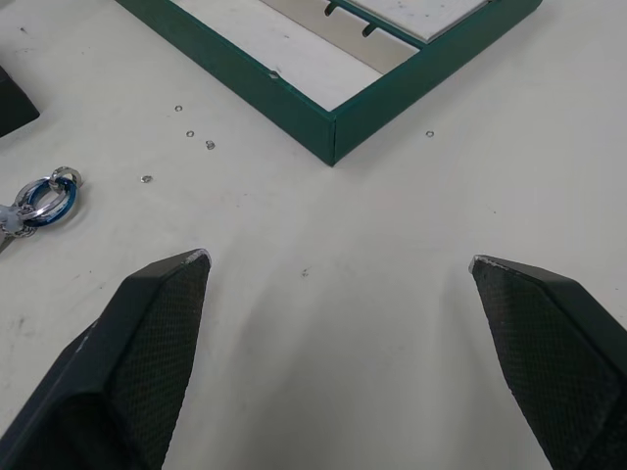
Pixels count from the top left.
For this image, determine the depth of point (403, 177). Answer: 14.5 centimetres or so.
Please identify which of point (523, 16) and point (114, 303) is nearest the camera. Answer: Point (114, 303), by the look of it.
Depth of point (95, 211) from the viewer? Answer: Close to 14.0 centimetres.
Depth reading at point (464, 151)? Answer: Approximately 15.1 centimetres.
